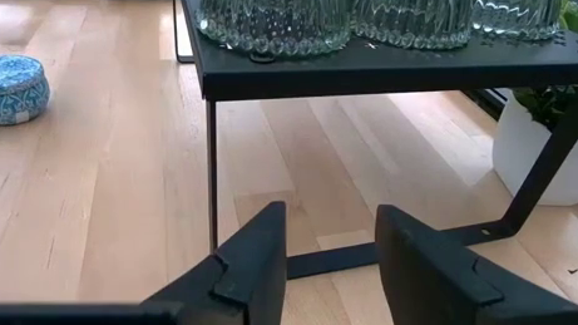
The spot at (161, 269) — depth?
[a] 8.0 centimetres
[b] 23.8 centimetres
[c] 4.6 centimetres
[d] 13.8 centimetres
b
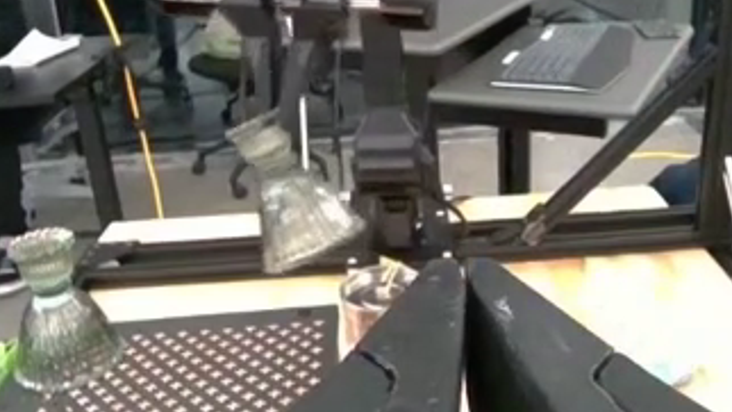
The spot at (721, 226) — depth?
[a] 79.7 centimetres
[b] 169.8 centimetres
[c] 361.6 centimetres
a
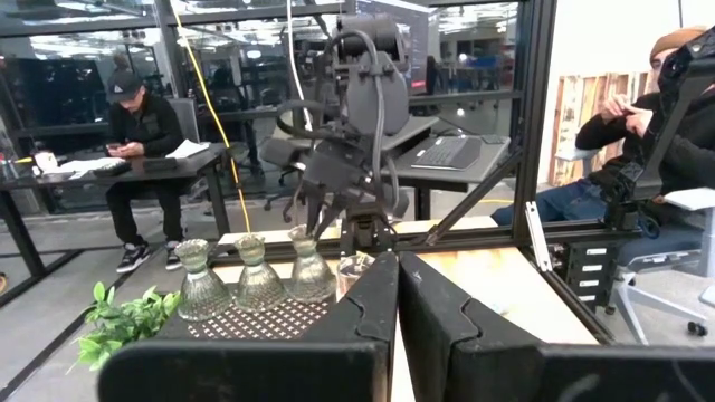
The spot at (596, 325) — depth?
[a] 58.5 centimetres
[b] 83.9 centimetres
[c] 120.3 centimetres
a
